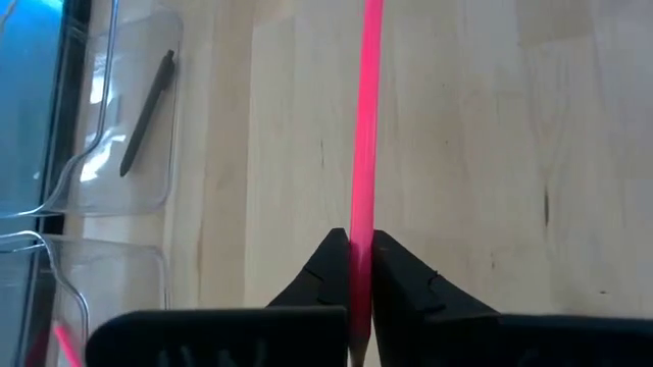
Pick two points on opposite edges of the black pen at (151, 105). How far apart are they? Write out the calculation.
Actual span ≈ 14.7 cm
Opposite edges: (123, 175), (173, 52)
Span in pixels = √((173 − 123)² + (175 − 52)²) = 133 px
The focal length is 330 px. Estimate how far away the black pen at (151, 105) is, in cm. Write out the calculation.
Distance from the camera = focal length × actual span ÷ span in pixels = 330 × 14.7 ÷ 133 = 36.5 cm
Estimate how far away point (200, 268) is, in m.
0.312
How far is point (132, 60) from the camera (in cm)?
38.7
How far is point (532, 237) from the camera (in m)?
0.230
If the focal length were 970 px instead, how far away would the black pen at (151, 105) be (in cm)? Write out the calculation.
Distance from the camera = focal length × actual span ÷ span in pixels = 970 × 14.7 ÷ 133 = 107.2 cm
